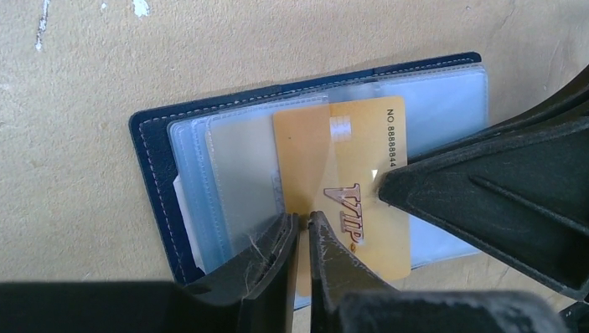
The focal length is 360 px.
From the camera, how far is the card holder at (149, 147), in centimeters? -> Approximately 13.4 centimeters.
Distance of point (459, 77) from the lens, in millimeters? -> Somewhere near 154 millimeters.
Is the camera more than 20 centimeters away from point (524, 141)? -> No
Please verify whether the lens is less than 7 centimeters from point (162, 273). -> No
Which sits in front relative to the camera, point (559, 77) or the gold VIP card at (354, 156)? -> The gold VIP card at (354, 156).
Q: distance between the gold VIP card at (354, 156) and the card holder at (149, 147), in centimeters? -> Best guess: 7.9 centimeters.
